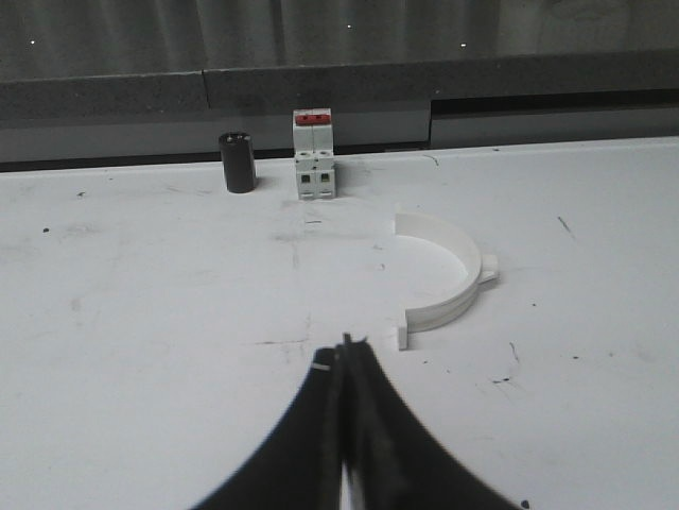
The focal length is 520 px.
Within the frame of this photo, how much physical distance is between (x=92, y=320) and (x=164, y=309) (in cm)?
4.8

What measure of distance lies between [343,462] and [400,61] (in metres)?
0.48

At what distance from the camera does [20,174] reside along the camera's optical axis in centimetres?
55.3

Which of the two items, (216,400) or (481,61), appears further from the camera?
(481,61)

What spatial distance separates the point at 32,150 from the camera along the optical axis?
551mm

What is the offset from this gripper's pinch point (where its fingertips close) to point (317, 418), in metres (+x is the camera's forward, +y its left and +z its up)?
(-0.033, 0.006, 0.004)

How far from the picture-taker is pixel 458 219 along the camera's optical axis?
1.478 ft

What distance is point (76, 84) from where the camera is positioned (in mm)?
505

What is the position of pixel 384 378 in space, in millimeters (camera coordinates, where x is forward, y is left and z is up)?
(97, -9, -25)

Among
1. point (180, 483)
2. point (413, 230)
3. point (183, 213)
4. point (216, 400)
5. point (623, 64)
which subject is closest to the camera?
point (180, 483)

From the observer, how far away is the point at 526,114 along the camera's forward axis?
55.6cm

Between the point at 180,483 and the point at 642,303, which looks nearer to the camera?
the point at 180,483

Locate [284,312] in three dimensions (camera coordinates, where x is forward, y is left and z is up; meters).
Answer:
(0.359, 0.035, -0.048)

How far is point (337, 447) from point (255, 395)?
0.770ft

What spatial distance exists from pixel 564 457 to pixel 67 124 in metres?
0.52

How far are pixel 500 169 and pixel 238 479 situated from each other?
0.50m

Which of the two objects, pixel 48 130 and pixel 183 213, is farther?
pixel 48 130

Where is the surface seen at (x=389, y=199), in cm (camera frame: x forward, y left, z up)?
(48.2, -5.0, 4.0)

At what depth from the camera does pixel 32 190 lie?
52.3cm

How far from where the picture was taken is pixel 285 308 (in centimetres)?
36.2

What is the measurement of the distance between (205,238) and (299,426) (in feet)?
1.23

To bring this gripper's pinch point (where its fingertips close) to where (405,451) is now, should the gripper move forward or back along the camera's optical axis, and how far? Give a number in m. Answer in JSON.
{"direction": "back", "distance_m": 0.043}

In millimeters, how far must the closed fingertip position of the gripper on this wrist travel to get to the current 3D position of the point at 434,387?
199

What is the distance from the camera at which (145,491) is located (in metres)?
0.26

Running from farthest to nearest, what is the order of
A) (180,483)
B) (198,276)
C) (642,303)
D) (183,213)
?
1. (183,213)
2. (198,276)
3. (642,303)
4. (180,483)

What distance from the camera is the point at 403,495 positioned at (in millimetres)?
63

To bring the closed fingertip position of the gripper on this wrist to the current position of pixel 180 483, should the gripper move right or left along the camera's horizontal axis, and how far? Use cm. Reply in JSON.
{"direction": "left", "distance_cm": 7.9}
